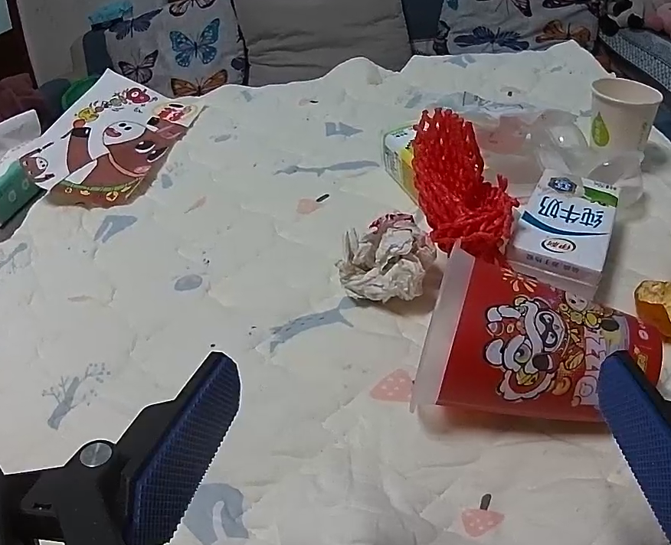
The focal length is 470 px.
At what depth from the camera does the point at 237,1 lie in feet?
4.969

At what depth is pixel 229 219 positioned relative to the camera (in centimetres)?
42.7

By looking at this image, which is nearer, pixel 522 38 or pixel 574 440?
pixel 574 440

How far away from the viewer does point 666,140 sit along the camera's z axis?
16.84 inches

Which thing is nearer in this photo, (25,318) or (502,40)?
(25,318)

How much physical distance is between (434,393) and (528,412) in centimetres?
4.6

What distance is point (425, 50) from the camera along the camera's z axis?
156.6 cm

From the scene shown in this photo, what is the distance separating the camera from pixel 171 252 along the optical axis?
400 millimetres

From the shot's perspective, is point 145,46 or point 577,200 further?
point 145,46

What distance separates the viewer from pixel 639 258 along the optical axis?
30.4 centimetres

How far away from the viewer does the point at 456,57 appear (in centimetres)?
64.8

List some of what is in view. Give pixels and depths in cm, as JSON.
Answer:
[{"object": "crumpled paper ball", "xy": [385, 258], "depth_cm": 29.1}, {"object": "milk carton", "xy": [561, 233], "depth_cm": 27.7}, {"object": "quilted white tablecloth", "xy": [125, 288], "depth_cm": 37.2}, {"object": "upright paper cup", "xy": [623, 116], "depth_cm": 33.9}, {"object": "tipped red printed cup", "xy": [531, 348], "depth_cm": 19.1}, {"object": "cartoon picture sheet", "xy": [109, 151], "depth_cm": 54.5}]

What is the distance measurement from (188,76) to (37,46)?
1.055 metres

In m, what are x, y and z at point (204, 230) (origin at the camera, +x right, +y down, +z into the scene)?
(-0.121, -0.036, 0.420)

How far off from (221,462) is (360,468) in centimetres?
7.7

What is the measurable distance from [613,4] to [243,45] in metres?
1.426

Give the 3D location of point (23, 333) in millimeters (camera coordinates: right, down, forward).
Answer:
(-275, 59, 345)

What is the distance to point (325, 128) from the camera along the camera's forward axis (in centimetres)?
54.1
